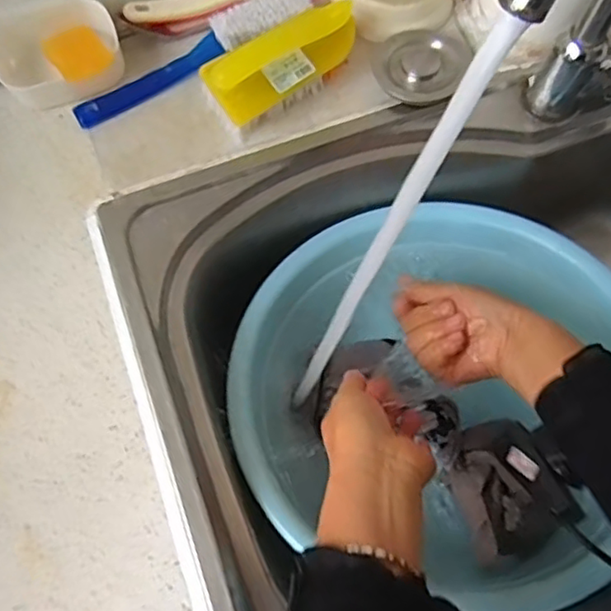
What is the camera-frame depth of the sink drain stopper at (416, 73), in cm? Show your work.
Edges: (372, 57), (473, 57)
Physical size parallel to the image plane ≈ 8.9 cm
Size in the image = 473 − 372 = 101 px
Focal length ≈ 640 px
Distance from the camera = focal length × physical size / size in the image = 640 × 8.9 / 101 = 56.4 cm
